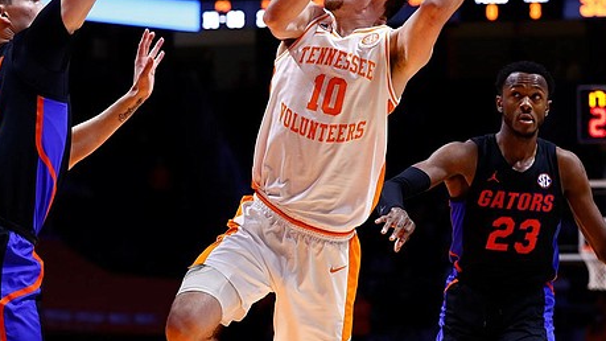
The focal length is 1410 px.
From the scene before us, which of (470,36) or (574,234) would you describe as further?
(470,36)

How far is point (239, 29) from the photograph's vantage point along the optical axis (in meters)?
24.7

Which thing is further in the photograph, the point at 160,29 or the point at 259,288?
the point at 160,29

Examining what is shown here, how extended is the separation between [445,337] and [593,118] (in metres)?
9.48

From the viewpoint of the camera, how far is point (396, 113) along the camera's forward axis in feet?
97.4

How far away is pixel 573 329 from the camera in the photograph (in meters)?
22.8

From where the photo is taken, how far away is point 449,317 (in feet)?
25.0

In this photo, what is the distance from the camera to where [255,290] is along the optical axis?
637 cm

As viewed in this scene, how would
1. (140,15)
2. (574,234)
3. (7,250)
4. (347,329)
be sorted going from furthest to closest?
(140,15)
(574,234)
(347,329)
(7,250)

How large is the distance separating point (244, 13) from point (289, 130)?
1784cm

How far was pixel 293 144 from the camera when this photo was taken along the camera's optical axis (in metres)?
6.50

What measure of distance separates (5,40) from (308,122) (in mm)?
1399

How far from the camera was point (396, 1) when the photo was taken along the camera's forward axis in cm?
690

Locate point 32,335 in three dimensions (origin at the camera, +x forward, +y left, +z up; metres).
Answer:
(5.57, 1.06, -0.64)

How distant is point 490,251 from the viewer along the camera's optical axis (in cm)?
756

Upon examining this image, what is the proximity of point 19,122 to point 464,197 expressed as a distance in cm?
289

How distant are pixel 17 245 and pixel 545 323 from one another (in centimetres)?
315

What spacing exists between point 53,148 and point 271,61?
24.0m

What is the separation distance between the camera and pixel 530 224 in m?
7.58

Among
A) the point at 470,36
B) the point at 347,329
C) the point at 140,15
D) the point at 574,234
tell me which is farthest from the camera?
the point at 470,36

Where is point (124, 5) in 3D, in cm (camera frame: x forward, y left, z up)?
(2570, 325, 300)

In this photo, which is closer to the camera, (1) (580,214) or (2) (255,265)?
(2) (255,265)

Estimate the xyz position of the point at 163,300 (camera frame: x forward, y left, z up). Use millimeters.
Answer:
(25006, 2468, -2294)
